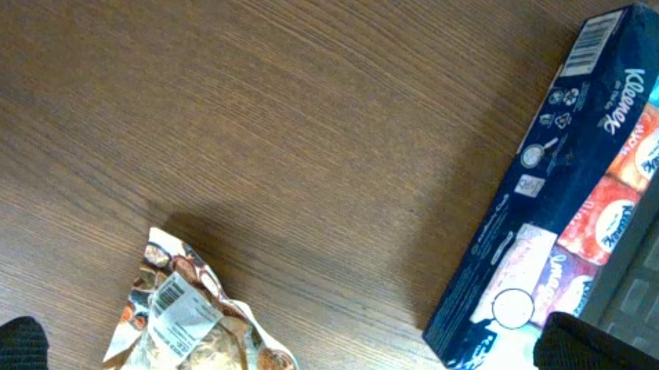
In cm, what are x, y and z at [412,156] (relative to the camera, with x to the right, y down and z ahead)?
(6.0, -2.1, 33.0)

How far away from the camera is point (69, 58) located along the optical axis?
27.9cm

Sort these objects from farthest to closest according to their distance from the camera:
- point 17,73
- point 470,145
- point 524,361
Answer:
point 470,145 → point 524,361 → point 17,73

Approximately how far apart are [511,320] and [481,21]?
209mm

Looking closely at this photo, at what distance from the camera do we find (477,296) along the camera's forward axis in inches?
11.99

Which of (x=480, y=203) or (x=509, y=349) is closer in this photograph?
(x=509, y=349)

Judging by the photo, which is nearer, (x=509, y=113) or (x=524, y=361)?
(x=524, y=361)

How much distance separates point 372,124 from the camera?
32.1 cm

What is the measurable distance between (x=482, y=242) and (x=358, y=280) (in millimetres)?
95

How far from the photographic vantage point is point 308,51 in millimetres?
306

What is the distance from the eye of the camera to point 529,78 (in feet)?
1.11

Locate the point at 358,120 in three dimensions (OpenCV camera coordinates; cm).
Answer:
(2.0, -4.5, 31.9)

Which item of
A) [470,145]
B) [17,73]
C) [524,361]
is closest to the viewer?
[17,73]

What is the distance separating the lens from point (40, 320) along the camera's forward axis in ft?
0.97

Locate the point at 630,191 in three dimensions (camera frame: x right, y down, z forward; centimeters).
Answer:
(19.6, 0.4, 29.6)

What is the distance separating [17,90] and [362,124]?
8.92 inches

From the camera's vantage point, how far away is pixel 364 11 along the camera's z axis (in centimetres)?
30.9

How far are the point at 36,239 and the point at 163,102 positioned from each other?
0.407 feet

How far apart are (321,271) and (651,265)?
0.820 ft

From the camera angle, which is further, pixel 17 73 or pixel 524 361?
pixel 524 361

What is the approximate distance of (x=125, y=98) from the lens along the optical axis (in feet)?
0.94

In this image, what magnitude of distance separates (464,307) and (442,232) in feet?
0.19

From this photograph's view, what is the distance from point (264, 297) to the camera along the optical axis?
0.32 metres
